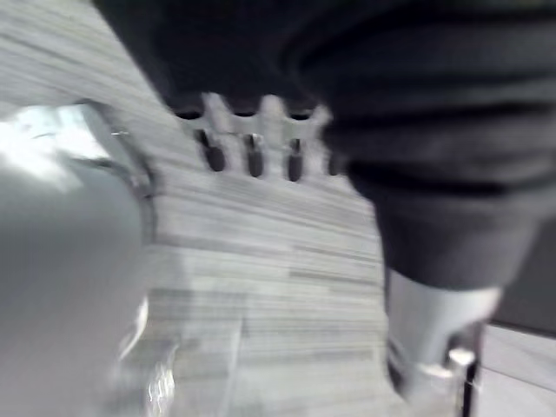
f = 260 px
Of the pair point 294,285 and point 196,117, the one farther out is point 294,285.
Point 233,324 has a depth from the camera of 57.4 cm.
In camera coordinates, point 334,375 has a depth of 72.1 cm.
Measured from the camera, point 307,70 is 6.1 cm away.
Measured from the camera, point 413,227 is 7.1 cm away.
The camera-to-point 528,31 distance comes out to 5.4 cm.
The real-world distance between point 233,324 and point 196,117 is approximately 54.5 cm.
